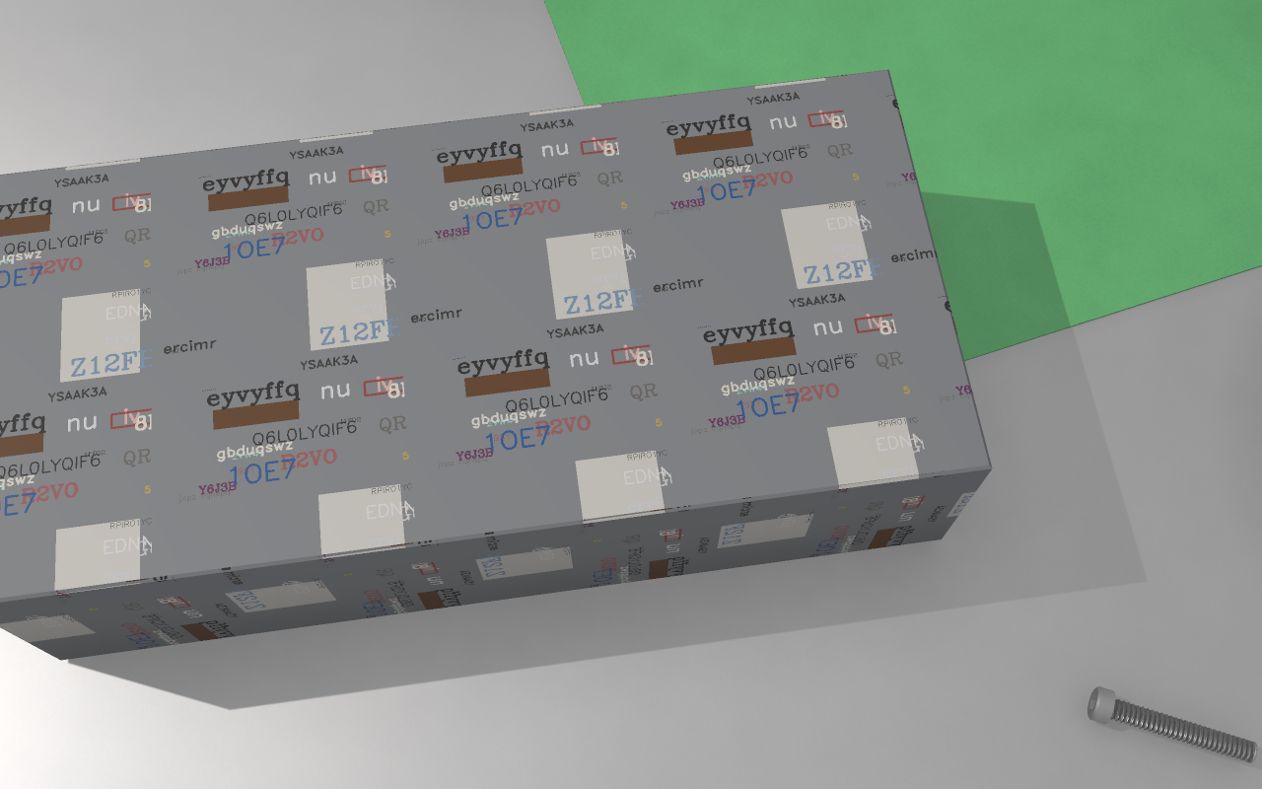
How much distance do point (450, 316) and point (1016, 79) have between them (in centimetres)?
21.9

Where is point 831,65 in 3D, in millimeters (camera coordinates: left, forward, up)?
(-67, 453, 110)

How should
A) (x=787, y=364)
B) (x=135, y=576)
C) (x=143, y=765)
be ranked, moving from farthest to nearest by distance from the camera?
(x=143, y=765)
(x=787, y=364)
(x=135, y=576)

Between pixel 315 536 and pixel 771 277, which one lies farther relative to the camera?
pixel 771 277

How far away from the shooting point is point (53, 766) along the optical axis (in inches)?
14.39

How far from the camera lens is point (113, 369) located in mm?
343

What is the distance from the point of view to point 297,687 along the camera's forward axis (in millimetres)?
374

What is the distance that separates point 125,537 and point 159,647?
6.4cm

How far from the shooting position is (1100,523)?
1.286 feet

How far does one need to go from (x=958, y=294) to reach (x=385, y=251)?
0.584 feet

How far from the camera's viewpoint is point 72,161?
0.44 m

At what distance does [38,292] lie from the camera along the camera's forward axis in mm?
351

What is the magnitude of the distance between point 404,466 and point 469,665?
7.3cm

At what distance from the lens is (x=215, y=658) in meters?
0.38

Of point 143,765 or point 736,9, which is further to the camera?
point 736,9

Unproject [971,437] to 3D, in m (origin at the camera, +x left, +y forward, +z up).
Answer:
(-0.084, 0.336, -0.011)

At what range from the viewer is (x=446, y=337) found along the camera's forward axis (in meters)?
0.35
